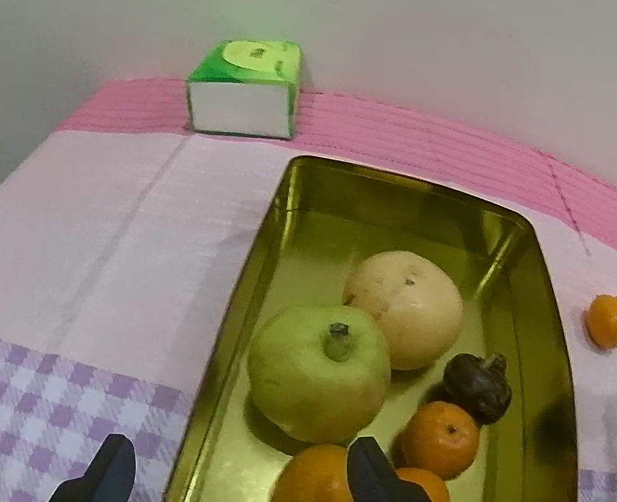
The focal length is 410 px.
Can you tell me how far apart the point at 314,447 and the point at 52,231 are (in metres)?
0.246

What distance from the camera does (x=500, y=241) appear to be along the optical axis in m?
0.278

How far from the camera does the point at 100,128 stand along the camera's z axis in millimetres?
377

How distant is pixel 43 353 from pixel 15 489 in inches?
3.23

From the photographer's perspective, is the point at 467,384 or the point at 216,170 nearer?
the point at 467,384

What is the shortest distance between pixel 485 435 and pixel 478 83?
39.1cm

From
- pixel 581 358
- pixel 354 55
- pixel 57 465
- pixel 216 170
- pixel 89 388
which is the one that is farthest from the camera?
pixel 354 55

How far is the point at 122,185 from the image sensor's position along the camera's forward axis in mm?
307

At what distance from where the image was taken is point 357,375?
148 mm

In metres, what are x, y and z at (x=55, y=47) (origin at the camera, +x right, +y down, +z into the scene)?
(-0.324, -0.306, 0.433)

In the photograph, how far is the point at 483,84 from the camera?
0.423 metres

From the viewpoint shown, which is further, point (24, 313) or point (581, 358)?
point (581, 358)

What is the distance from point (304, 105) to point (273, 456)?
372mm

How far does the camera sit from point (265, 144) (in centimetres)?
36.8

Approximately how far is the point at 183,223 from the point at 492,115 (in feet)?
1.273

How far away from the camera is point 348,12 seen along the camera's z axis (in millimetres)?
396

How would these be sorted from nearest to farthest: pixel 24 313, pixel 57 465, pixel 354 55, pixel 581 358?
pixel 57 465
pixel 24 313
pixel 581 358
pixel 354 55

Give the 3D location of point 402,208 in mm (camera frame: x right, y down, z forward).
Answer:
(67, -32, 284)

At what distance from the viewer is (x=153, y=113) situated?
0.402 meters

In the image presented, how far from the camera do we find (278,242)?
0.878 ft

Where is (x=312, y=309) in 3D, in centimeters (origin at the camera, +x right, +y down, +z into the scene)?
(0.2, 2.3, 16.3)

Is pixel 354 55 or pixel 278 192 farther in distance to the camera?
pixel 354 55

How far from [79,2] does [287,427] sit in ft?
1.767
